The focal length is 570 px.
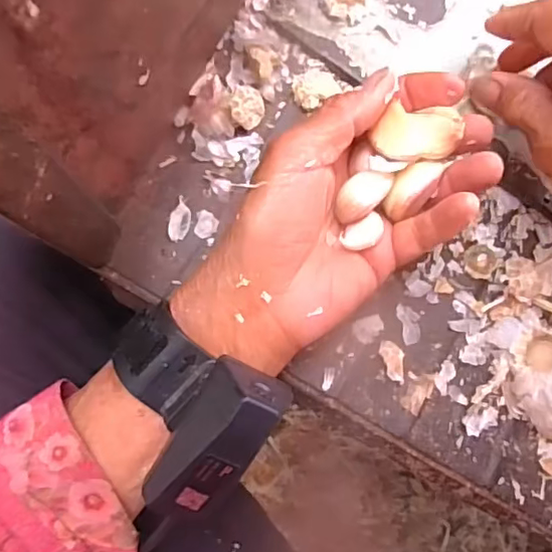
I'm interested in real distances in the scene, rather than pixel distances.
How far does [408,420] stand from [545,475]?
88 millimetres

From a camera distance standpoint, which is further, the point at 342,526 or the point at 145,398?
the point at 342,526

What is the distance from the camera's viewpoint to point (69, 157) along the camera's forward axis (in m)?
0.218

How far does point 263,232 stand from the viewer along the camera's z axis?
0.779ft

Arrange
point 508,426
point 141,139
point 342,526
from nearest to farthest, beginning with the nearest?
point 141,139 < point 508,426 < point 342,526

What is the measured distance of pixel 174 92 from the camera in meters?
0.288

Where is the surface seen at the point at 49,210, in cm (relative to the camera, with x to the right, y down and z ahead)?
(-8.0, -2.2, 21.1)

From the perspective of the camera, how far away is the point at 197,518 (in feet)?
1.026

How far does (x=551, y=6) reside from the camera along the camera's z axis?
261mm

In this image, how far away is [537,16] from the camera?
26.7cm

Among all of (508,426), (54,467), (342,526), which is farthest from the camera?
(342,526)

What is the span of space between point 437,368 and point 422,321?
2.8cm

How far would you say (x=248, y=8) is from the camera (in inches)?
12.52

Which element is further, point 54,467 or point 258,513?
point 258,513

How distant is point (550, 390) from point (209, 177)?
0.216m

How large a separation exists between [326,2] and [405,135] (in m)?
0.103

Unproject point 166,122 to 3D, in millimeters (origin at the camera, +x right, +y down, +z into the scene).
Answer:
(-54, -75, 297)

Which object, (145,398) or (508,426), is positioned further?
(508,426)

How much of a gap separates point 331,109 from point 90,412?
169mm

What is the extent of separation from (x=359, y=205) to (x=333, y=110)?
1.72 inches

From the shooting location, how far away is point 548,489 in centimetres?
30.2

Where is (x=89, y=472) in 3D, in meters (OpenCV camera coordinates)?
(-0.080, 0.085, 0.242)

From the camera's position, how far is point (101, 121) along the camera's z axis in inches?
8.88
